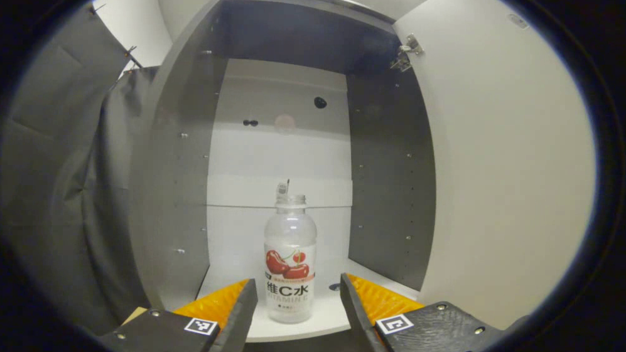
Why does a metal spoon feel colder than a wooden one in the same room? Metal conducts heat away from your hand faster than wood does.
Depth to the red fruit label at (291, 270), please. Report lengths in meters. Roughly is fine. About 0.21 m from the camera.
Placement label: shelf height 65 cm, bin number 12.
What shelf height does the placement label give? The label gives a shelf height of 65 cm.
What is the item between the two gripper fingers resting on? It is resting on the white bottom panel of the cabinet.
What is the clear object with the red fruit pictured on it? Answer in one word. Bottle
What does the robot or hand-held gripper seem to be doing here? It seems to be picking up or placing a bottle inside an open cabinet.
